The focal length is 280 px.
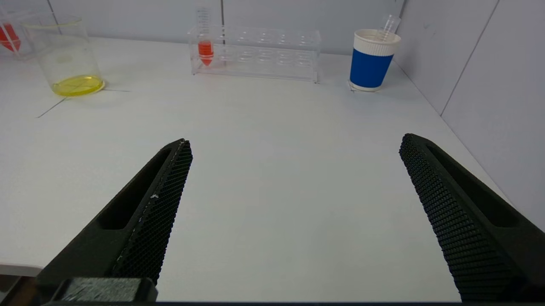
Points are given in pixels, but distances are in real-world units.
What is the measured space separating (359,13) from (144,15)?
0.489 meters

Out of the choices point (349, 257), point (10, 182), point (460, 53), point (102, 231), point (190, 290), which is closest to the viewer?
point (102, 231)

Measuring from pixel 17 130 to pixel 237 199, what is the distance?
31.3 centimetres

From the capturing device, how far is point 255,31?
642mm

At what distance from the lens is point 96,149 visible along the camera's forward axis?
333 millimetres

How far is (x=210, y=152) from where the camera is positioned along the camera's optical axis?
0.339 m

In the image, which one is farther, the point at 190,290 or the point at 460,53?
the point at 460,53

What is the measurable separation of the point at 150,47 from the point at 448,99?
0.607m

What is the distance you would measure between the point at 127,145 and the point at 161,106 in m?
0.102

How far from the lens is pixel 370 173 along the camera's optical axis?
1.067ft

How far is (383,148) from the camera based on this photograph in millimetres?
367

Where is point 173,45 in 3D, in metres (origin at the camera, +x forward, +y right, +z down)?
(0.641, -0.236, -0.259)

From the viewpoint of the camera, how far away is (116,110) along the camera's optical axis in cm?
40.3

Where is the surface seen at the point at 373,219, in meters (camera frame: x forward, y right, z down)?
(0.271, 0.097, 0.062)

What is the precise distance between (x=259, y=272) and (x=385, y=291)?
10.0cm

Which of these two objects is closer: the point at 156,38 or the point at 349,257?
the point at 349,257

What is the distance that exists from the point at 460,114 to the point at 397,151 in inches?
4.96

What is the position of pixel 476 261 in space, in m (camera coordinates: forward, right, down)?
(0.074, 0.055, 0.028)

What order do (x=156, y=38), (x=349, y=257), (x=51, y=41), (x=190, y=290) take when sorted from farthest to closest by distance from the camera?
(x=156, y=38)
(x=51, y=41)
(x=349, y=257)
(x=190, y=290)

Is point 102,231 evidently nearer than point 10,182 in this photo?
Yes

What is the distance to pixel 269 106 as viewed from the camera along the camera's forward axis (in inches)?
17.32

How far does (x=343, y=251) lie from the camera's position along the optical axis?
24.2 centimetres

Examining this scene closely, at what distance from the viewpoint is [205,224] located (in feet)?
0.841
